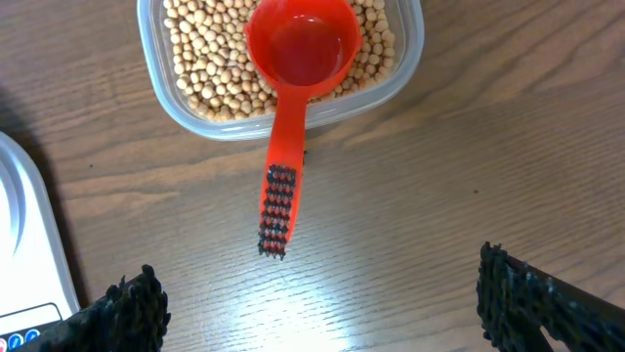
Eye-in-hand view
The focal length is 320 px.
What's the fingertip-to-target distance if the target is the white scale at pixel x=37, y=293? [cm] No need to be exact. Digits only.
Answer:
26
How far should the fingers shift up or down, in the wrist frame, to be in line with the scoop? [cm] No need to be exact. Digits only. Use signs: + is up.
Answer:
7
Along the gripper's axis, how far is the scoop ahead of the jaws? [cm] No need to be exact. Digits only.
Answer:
15
